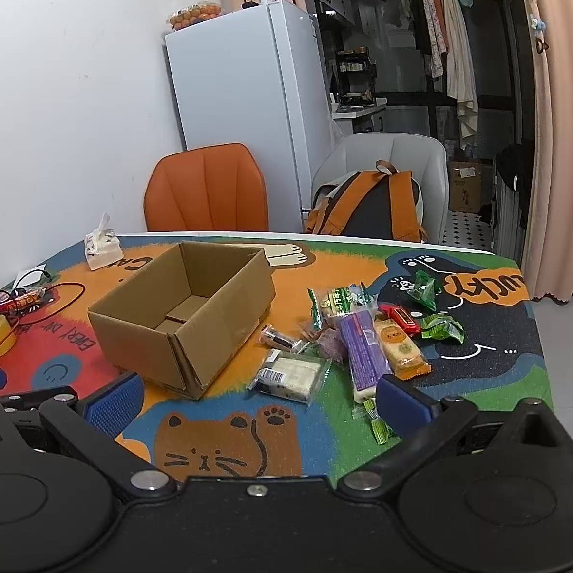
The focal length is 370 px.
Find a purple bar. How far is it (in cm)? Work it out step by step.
Position in the image: (356, 328)
Edge pixels: (348, 354), (379, 345)
Size in the image = √((379 − 348)² + (354 − 345)²) = 32 px
Actual size ≈ 3.5 cm
Distance from the camera = focal length × actual size / size in the image = 370 × 3.5 / 32 = 40.5 cm
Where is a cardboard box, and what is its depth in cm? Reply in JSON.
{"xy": [465, 174], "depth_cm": 246.9}
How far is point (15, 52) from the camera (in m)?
0.74
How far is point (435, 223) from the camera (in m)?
0.89
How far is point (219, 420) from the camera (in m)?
0.37
